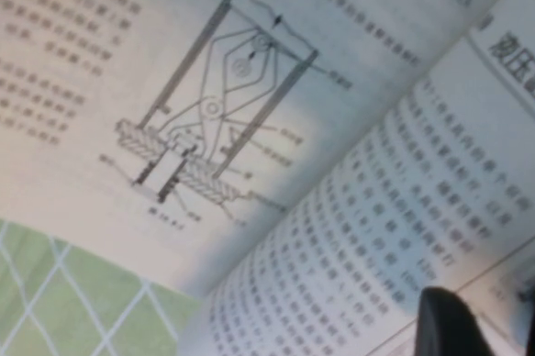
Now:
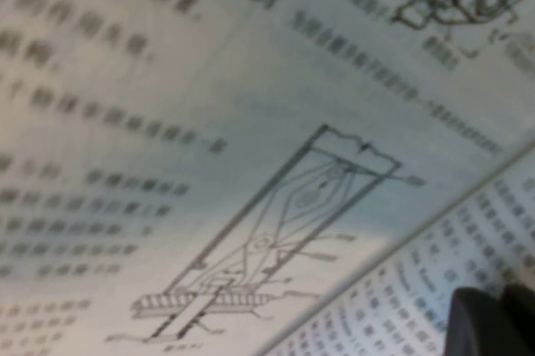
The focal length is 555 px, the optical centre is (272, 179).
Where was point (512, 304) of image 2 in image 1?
on the gripper
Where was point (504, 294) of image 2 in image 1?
on the gripper
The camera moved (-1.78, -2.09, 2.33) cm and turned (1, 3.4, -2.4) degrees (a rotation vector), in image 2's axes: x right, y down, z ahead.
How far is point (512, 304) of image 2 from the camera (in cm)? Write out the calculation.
In image 1: it moves with the camera, so can't triangulate
Depth by eye: about 10.8 cm
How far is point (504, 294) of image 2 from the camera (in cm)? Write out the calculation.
In image 1: it moves with the camera, so can't triangulate
Depth by eye: about 11.2 cm
